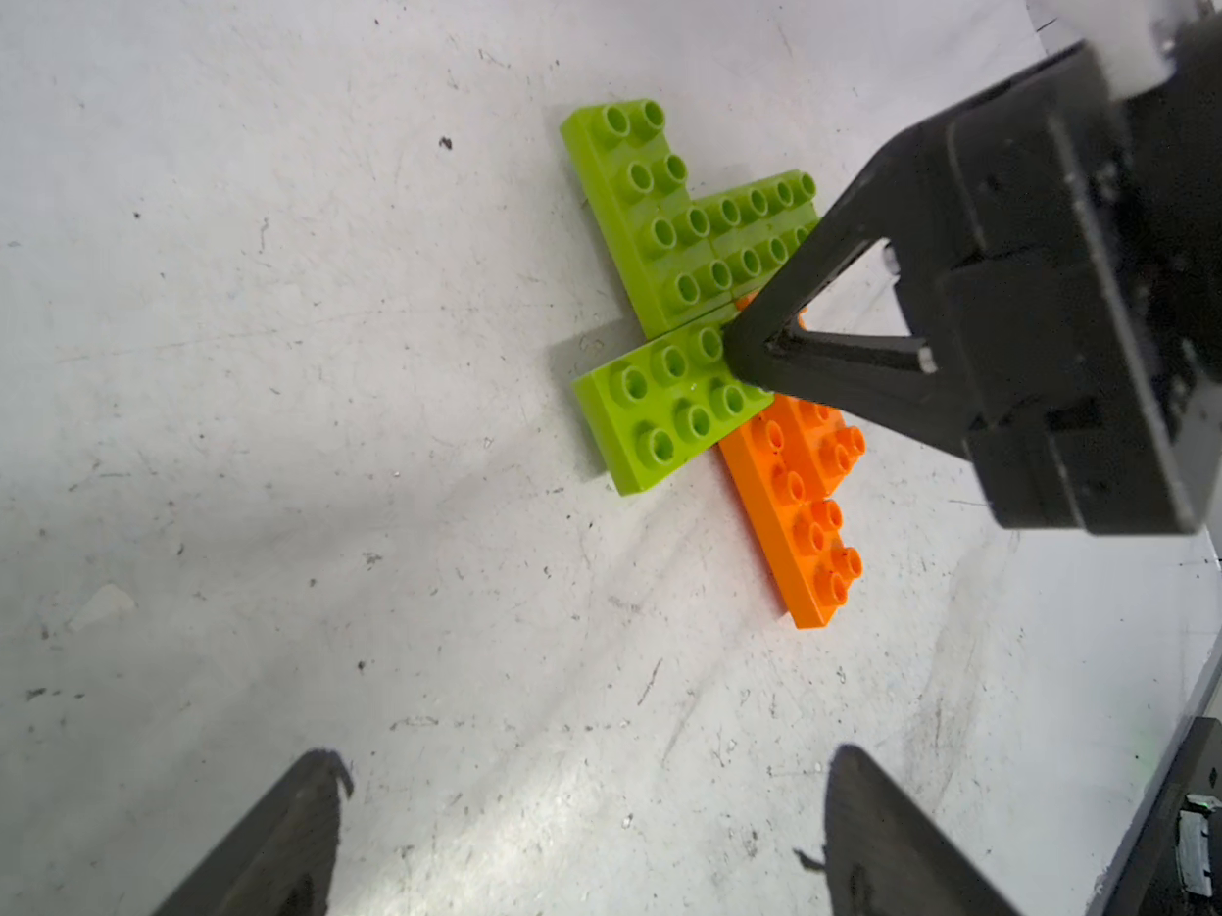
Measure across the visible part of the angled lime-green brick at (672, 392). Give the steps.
Physical size ≈ 3.0 cm
Opposite edges: (648, 344), (702, 452)
Apparent size = √((702 − 648)² + (452 − 344)²) = 121 px
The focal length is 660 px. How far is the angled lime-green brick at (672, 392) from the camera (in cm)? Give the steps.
Depth = focal length × physical size / apparent size = 660 × 3.0 / 121 = 16.4 cm
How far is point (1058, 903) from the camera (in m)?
0.266
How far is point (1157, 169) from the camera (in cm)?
10.1
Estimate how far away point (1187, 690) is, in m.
0.391
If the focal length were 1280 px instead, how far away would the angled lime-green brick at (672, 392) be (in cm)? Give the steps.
Depth = focal length × physical size / apparent size = 1280 × 3.0 / 121 = 31.7 cm
